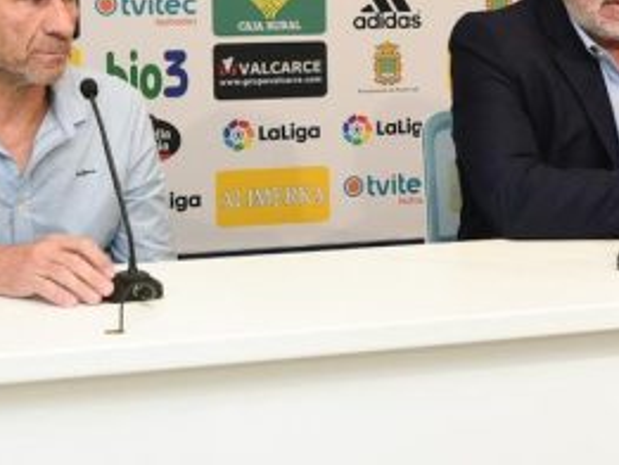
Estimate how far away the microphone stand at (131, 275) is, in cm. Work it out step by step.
Opposite edges: (92, 78), (124, 303)
Actual size ≈ 27.2 cm
Apparent size = √((124 - 92)² + (303 - 78)²) = 227 px
Focal length ≈ 1340 px
Distance = focal length × actual size / apparent size = 1340 × 27.2 / 227 = 160.6 cm
